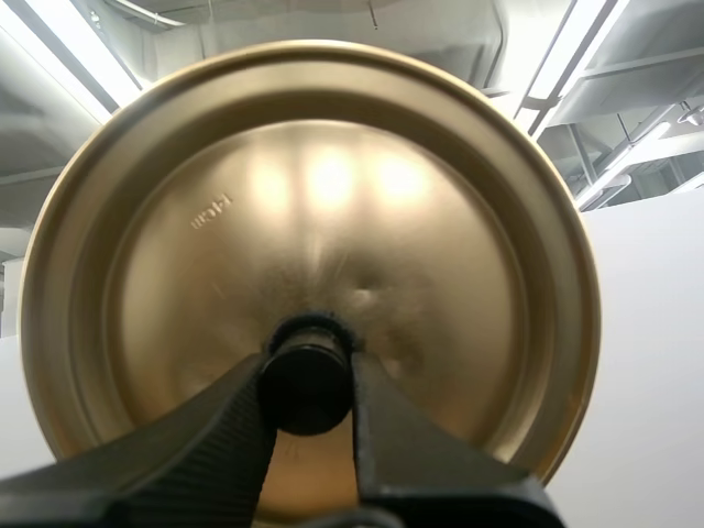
Depth order question: does the spot at pixel column 161, row 26 come after the spot at pixel column 686, row 454 going away from the camera? (yes/no)
=> Yes.
If I drew a straight line from the spot at pixel column 28, row 185 to the spot at pixel column 597, row 435, how long would it be in feet?
=> About 8.0 feet.
How far off is the spot at pixel column 28, row 185 from whoever took this picture in feet?
=> About 6.5 feet.
distance from camera to the spot at pixel column 614, row 81 in feet?
=> About 6.0 feet.
